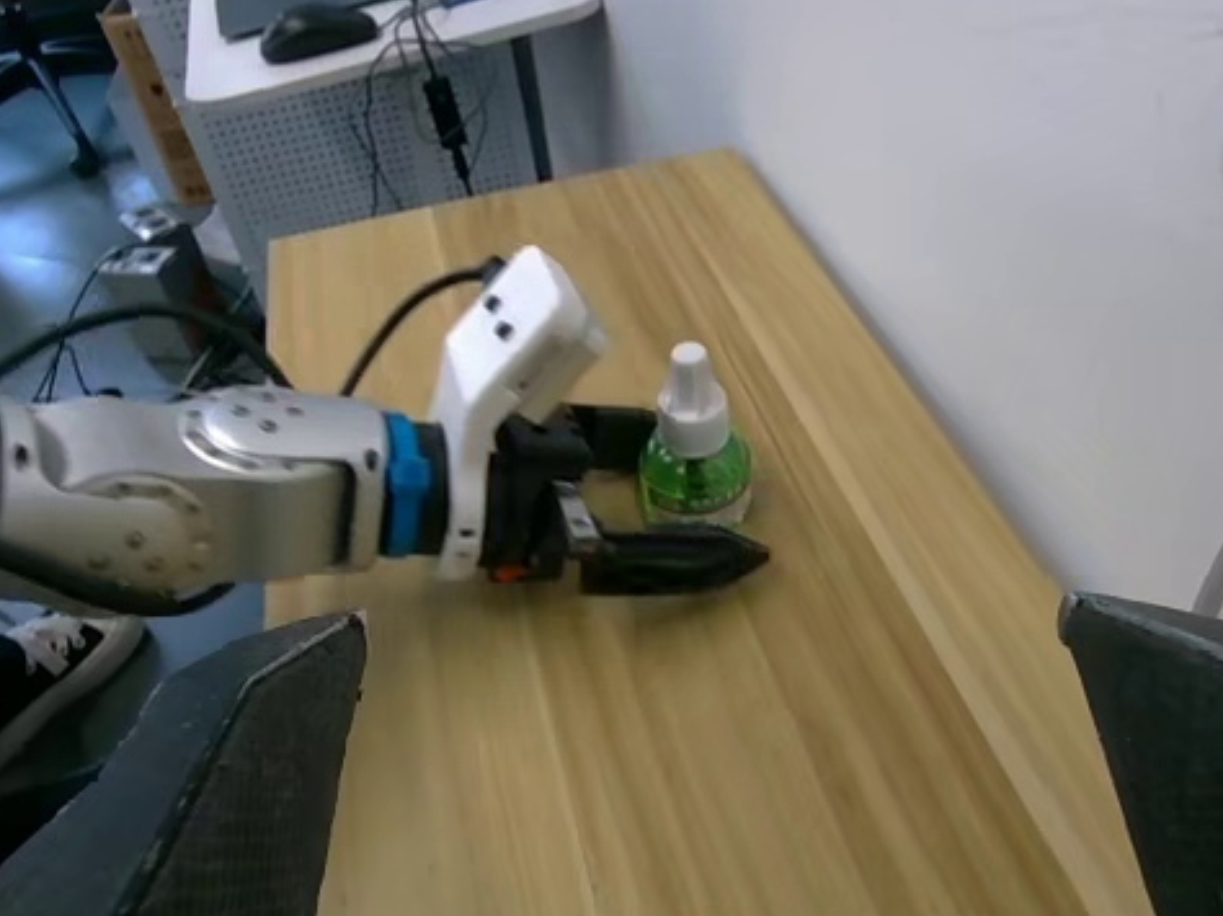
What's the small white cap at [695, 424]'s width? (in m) 0.026 meters
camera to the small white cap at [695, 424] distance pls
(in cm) 38.6 centimeters
